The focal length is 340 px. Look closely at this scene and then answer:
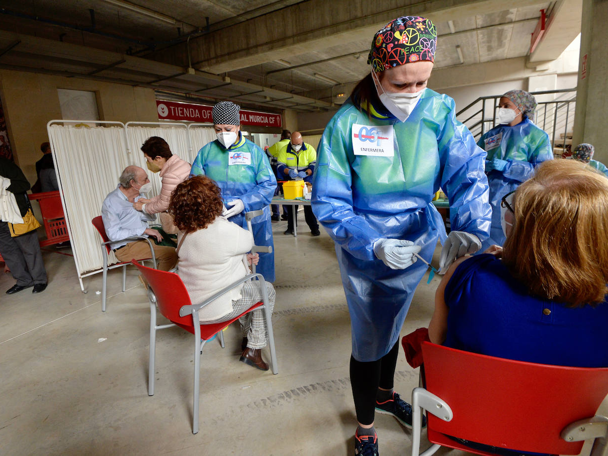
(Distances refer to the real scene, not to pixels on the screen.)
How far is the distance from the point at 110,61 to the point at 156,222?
10.4ft

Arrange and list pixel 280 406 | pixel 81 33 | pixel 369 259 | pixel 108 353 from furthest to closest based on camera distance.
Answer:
1. pixel 81 33
2. pixel 108 353
3. pixel 280 406
4. pixel 369 259

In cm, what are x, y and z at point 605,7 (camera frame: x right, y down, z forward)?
(297, -217, 337)

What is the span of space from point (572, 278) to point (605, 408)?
1.45 metres

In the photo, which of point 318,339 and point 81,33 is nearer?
point 318,339

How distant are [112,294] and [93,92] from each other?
5.17 meters

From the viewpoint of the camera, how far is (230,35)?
18.6ft

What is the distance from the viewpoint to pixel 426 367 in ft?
2.67

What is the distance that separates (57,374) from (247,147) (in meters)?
1.89

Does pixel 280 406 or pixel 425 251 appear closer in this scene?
pixel 425 251

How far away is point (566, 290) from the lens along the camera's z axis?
713mm

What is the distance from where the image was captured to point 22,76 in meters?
5.47

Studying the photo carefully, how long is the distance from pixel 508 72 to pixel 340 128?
1122cm

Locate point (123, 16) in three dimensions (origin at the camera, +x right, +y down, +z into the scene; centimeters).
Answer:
(-268, -313, 505)

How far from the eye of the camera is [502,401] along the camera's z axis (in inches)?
29.7

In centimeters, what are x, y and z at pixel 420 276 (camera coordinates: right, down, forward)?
(43, 18, 127)

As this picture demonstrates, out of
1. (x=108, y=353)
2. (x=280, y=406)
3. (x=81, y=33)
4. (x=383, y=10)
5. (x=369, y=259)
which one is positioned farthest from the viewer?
(x=81, y=33)

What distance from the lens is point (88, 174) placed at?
349 centimetres

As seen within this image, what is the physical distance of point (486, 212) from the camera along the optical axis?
1115 millimetres

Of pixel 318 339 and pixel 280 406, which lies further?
pixel 318 339

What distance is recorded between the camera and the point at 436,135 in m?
1.15

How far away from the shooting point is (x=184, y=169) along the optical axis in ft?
8.69

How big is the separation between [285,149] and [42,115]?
13.8 feet
